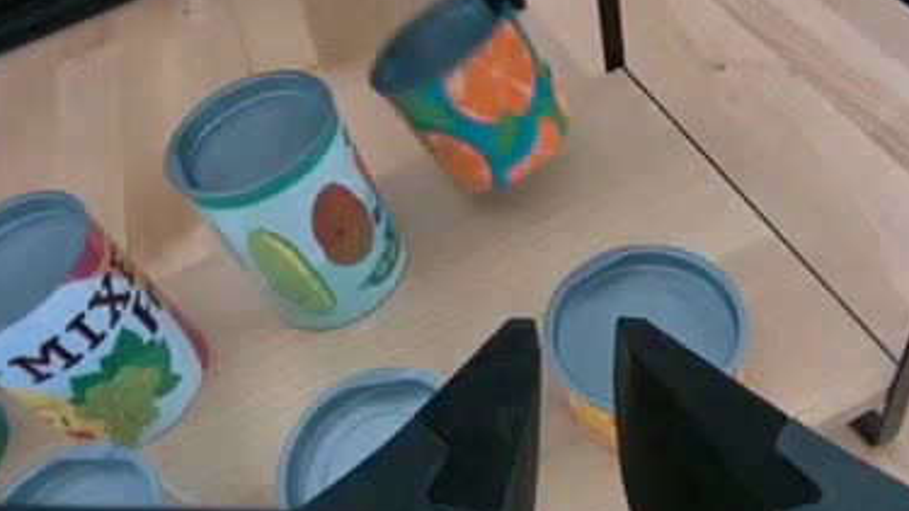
[INFO] the blue-grey-topped can seen at x=267, y=170 span across: 6 centimeters
[INFO] the blue-grey-topped can seen at x=267, y=170 maximum length: 10 centimeters
[INFO] the blue-grey-topped can seen at x=267, y=170 depth value: 28 centimeters
